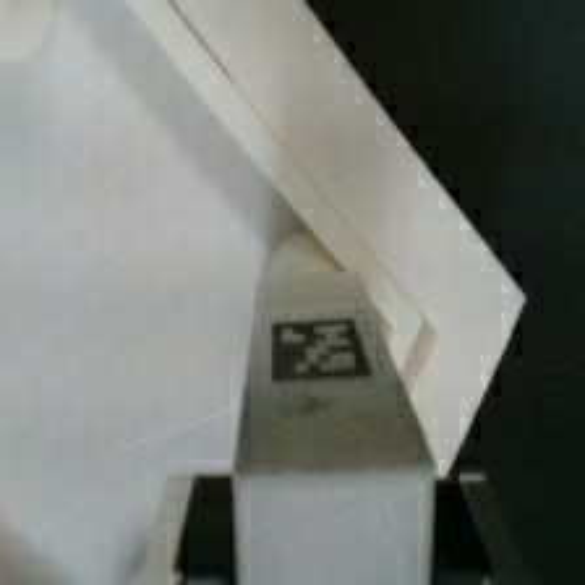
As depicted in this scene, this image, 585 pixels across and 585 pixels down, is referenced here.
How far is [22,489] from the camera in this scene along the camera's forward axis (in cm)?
15.6

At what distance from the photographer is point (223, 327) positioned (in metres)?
0.150

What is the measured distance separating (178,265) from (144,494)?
0.054 metres

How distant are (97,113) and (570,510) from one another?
20.0 cm

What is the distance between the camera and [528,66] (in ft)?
0.462

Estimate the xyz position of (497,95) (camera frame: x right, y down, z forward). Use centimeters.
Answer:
(6.9, -3.7, 14.2)

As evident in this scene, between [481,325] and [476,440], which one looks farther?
[476,440]

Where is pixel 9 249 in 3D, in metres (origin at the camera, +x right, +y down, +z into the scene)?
(-0.099, -0.007, 0.142)

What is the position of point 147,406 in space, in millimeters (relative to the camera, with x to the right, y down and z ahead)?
(-55, 25, 153)

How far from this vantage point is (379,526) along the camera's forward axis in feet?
0.206

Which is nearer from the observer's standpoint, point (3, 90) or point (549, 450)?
point (3, 90)

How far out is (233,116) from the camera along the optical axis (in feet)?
0.372

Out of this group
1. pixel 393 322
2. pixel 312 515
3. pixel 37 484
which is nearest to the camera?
pixel 312 515

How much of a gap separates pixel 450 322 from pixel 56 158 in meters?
0.131

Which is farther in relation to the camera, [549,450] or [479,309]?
[549,450]

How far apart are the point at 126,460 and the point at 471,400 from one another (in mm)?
124

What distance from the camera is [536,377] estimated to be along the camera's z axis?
160 mm

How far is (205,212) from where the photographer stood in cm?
14.3

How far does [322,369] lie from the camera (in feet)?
0.262

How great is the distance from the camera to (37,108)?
13.5 cm

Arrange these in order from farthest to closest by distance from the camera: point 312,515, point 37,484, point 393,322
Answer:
point 37,484
point 393,322
point 312,515

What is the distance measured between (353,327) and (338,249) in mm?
33

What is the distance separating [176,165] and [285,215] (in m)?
0.038
